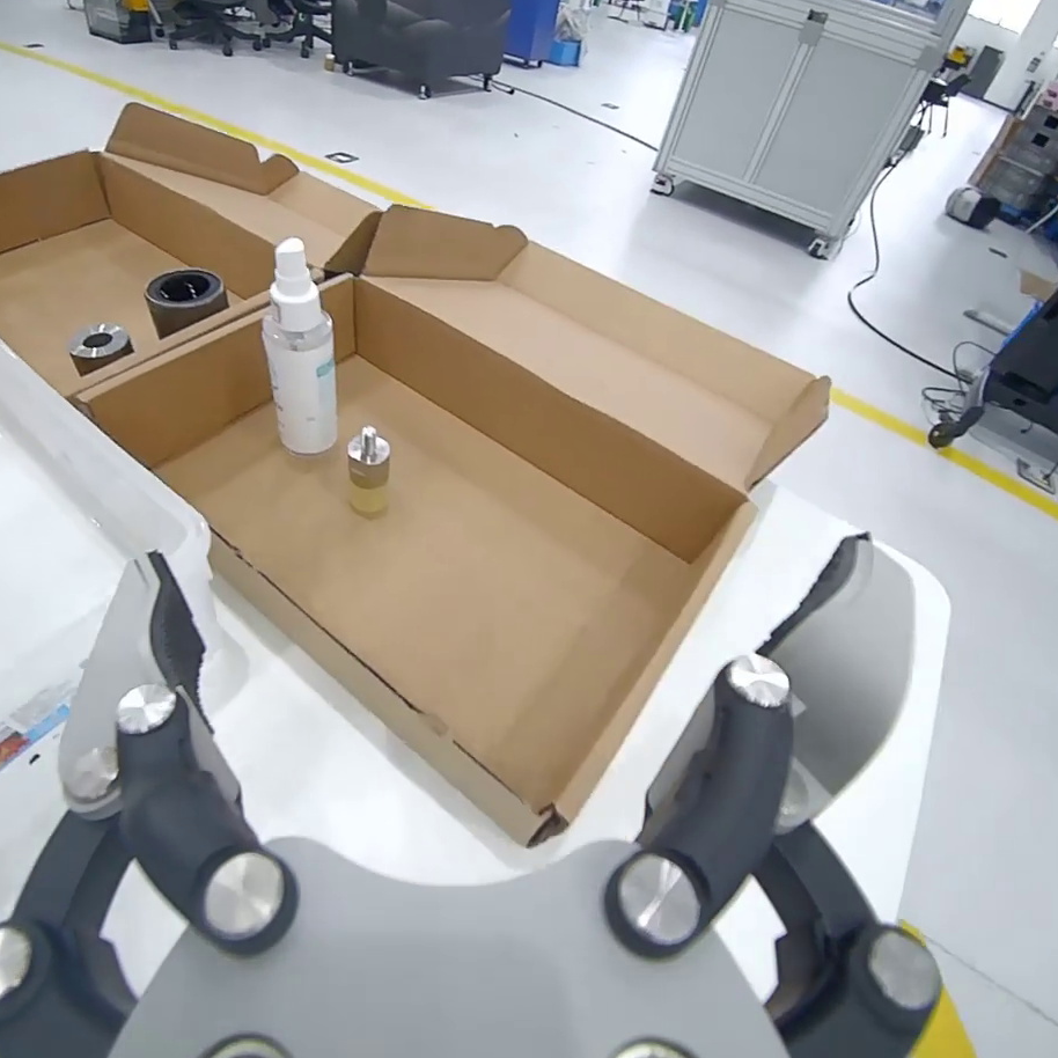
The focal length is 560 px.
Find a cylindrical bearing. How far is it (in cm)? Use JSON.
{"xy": [184, 295], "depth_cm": 38.7}
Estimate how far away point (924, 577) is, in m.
0.383
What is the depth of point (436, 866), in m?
0.240
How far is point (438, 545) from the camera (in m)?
0.348
